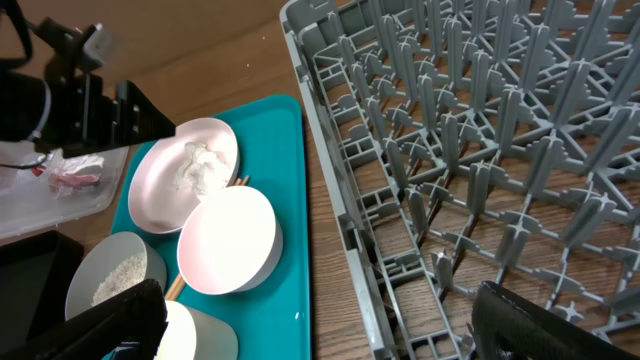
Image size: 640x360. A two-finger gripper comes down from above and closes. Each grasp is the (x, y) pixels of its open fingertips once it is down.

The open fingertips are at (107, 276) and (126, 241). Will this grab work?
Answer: No

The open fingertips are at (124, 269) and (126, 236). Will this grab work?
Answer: Yes

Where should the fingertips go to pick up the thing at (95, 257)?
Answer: [[133, 273], [134, 226]]

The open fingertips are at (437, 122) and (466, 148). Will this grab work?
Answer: Yes

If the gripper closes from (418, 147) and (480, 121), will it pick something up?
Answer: Yes

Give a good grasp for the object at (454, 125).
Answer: [[426, 142], [475, 129]]

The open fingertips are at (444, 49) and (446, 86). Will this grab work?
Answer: No

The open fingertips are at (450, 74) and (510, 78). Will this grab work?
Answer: Yes

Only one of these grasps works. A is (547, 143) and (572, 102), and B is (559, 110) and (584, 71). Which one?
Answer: B

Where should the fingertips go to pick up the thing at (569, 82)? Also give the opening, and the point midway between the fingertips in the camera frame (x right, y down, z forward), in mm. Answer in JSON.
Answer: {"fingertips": [[552, 94], [591, 82]], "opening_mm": 29, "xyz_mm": [214, -76, 271]}

